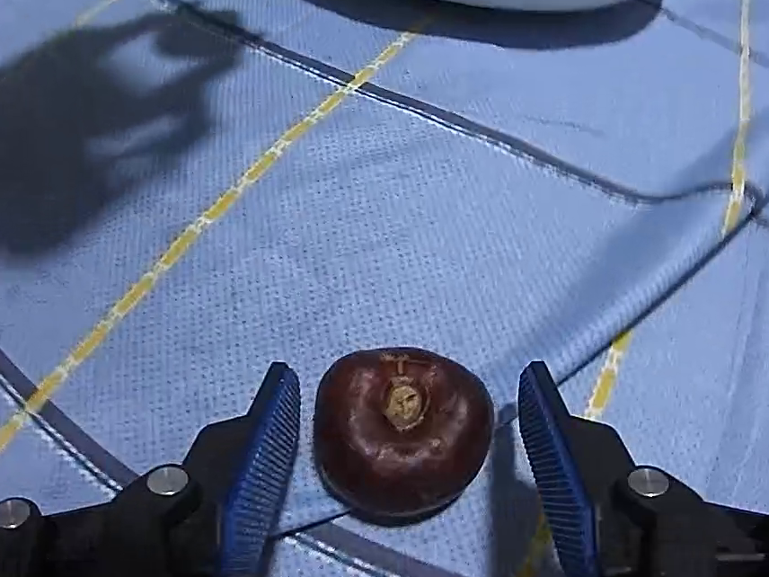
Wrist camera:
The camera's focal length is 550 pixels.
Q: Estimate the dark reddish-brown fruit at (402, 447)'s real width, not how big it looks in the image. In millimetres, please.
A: 39 millimeters
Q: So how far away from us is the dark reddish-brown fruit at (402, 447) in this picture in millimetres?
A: 109 millimeters
